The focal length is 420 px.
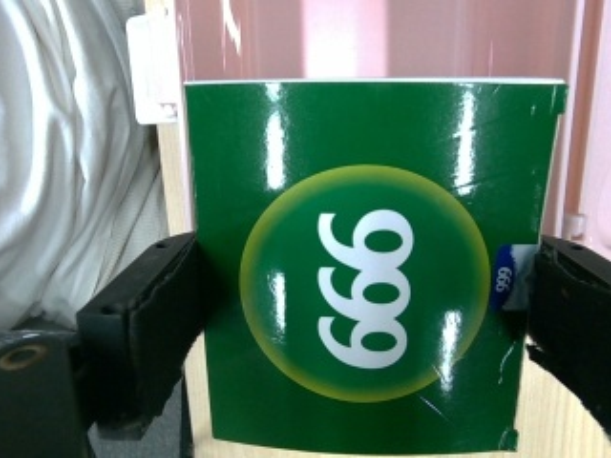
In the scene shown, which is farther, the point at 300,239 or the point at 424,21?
the point at 424,21

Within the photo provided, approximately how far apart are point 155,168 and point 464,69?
308 millimetres

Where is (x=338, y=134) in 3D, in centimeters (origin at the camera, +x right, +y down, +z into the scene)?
(0.6, -1.8, 7.9)

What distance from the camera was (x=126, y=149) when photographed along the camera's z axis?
0.366 meters

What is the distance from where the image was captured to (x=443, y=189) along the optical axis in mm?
80

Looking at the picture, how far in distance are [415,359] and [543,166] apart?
47mm

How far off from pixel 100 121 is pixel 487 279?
330mm

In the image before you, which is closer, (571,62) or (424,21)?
(571,62)

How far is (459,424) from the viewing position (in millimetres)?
91

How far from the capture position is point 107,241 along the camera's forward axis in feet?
1.282

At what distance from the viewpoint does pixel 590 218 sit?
0.643 ft

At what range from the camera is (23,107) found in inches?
11.84

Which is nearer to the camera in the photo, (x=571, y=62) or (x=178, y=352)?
(x=178, y=352)

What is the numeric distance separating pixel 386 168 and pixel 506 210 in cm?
2.5

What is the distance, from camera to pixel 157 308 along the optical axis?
0.238 ft

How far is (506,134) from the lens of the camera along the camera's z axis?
7.6 centimetres

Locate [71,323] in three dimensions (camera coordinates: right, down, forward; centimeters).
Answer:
(-22.7, 9.2, 41.3)

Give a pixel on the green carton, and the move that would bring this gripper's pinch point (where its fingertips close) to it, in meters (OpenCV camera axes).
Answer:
(369, 266), offset (-0.001, 0.001, -0.027)
